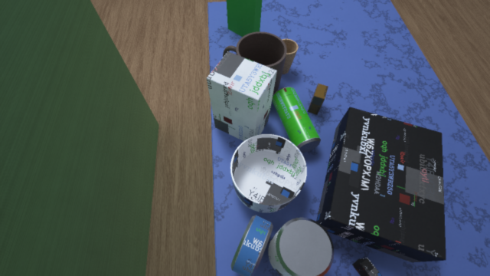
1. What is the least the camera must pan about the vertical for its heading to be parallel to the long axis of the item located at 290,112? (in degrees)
19
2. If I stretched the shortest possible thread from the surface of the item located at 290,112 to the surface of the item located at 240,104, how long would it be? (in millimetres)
19
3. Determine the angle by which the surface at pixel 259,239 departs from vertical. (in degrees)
80
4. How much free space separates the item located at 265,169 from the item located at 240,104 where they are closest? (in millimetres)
13
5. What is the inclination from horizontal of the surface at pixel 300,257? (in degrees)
0
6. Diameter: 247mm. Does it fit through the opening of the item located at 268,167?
No.
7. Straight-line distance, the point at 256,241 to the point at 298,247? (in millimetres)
58
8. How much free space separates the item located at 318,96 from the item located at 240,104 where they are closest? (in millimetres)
91
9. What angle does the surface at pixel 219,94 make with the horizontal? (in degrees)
90
